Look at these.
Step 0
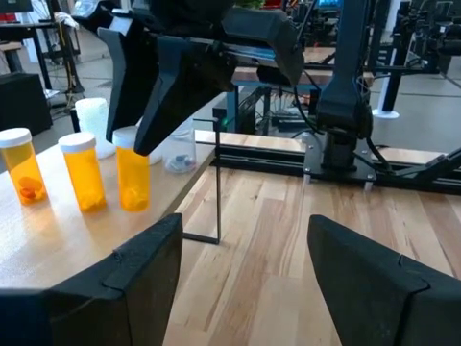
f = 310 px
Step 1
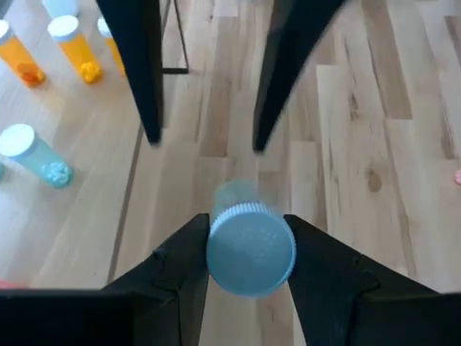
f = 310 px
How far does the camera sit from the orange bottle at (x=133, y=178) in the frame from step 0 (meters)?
From the lens, the orange bottle at (x=133, y=178) in the frame from step 0 is about 0.234 m away.
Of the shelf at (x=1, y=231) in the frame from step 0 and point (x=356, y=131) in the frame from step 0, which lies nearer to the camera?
Of the shelf at (x=1, y=231) in the frame from step 0 and point (x=356, y=131) in the frame from step 0, nearest the camera position is the shelf at (x=1, y=231) in the frame from step 0.
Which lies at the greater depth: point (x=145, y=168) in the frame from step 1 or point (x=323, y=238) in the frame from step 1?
Of point (x=145, y=168) in the frame from step 1 and point (x=323, y=238) in the frame from step 1, the one sitting further away is point (x=145, y=168) in the frame from step 1.
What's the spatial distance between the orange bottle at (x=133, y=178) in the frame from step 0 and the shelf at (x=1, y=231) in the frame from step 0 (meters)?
The real-world distance between the orange bottle at (x=133, y=178) in the frame from step 0 and the shelf at (x=1, y=231) in the frame from step 0 is approximately 0.109 m.
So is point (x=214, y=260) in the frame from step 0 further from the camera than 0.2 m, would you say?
yes
